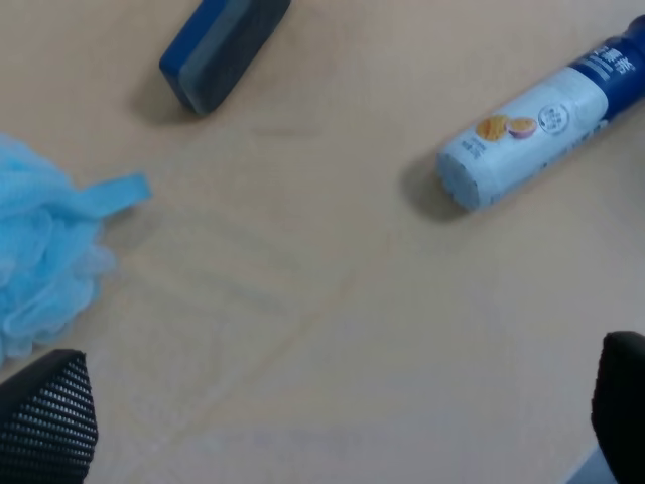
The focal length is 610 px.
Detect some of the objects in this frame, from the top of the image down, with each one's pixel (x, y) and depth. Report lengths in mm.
blue whiteboard eraser: [209, 56], 376 mm
blue mesh bath sponge: [52, 262], 327 mm

